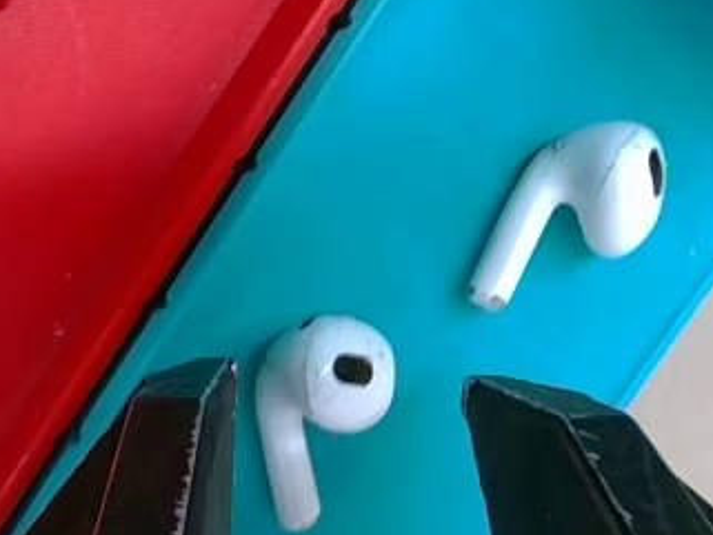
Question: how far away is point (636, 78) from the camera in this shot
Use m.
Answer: 0.135

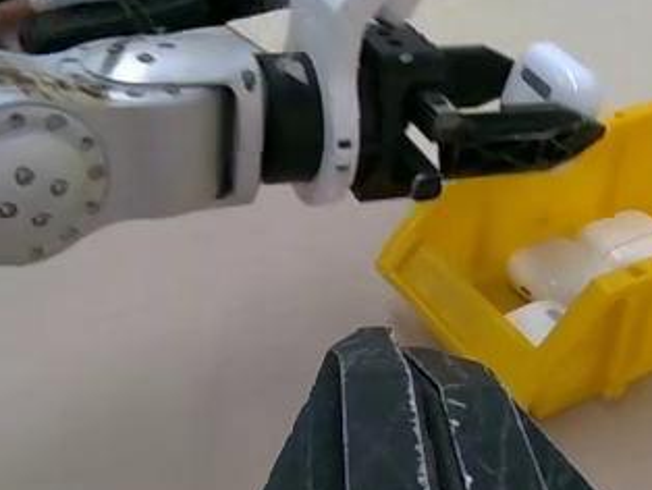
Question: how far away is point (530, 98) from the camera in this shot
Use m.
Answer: 0.355

